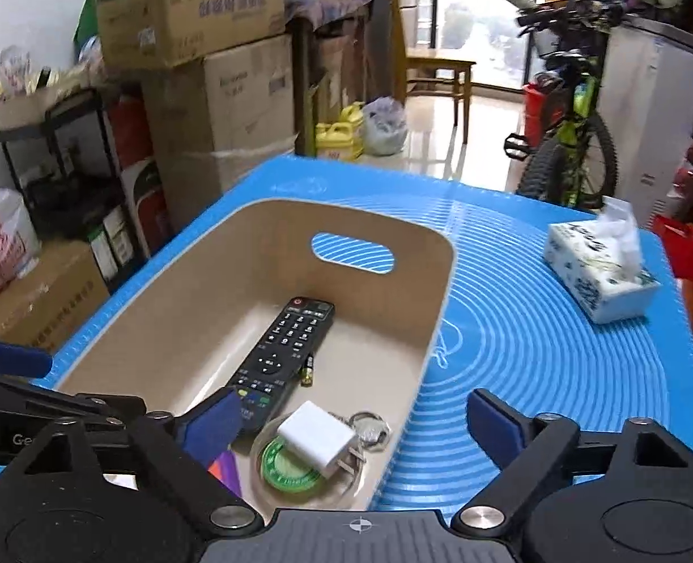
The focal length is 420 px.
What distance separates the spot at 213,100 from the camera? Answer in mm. ~945 mm.
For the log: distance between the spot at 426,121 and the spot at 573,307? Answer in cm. ~215.2 cm.
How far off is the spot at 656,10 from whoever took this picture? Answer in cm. ~121.3 cm.
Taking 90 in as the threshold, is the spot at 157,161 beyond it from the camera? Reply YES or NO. NO.
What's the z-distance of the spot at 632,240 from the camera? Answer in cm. ~38.0 cm.
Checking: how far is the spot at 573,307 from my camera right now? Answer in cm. ~43.6 cm.
